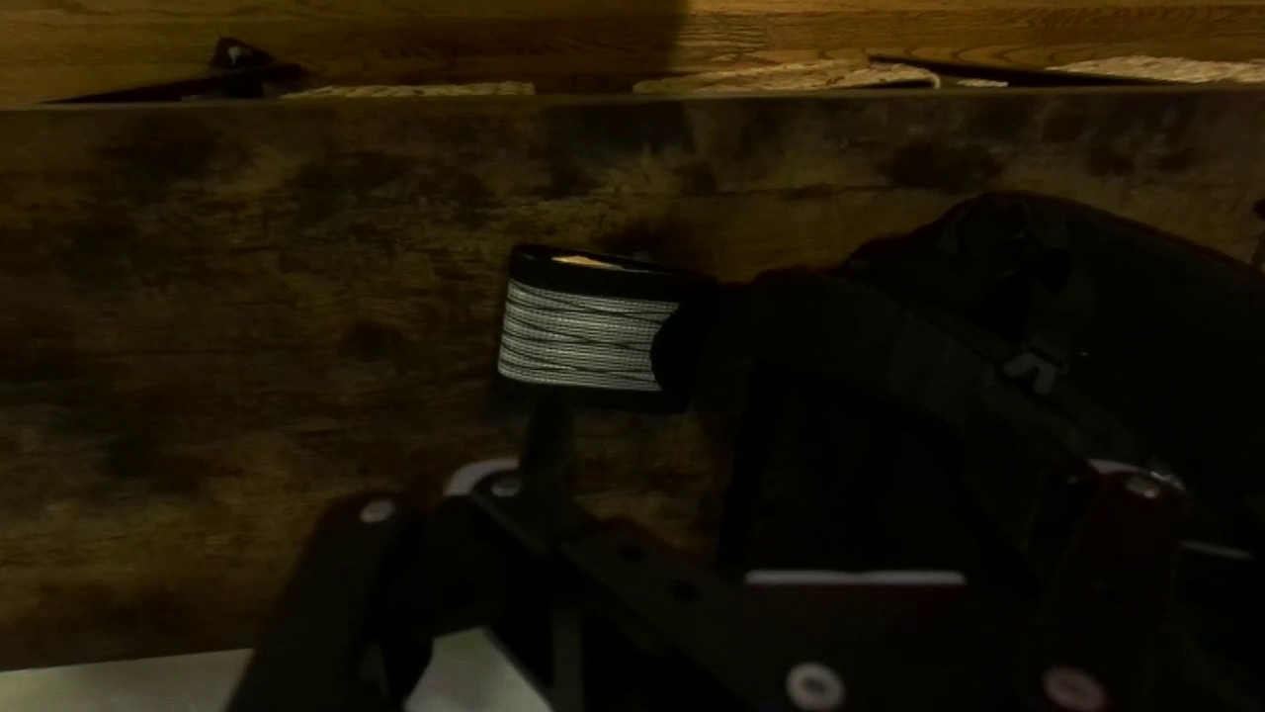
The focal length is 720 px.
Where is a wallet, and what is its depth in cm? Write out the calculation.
Location: (589, 340)
Edge pixels: (503, 307), (699, 343)
Span in the image = sqrt((699 - 503)**2 + (343 - 307)**2) = 199 px
True span ~ 11.7 cm
Depth = focal length * true span / span in the image = 720 * 11.7 / 199 = 42.3 cm
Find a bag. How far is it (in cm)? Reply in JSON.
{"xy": [1027, 287], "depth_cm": 33.3}
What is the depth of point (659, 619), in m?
0.08
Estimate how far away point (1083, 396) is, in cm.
30.5
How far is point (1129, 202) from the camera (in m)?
0.45
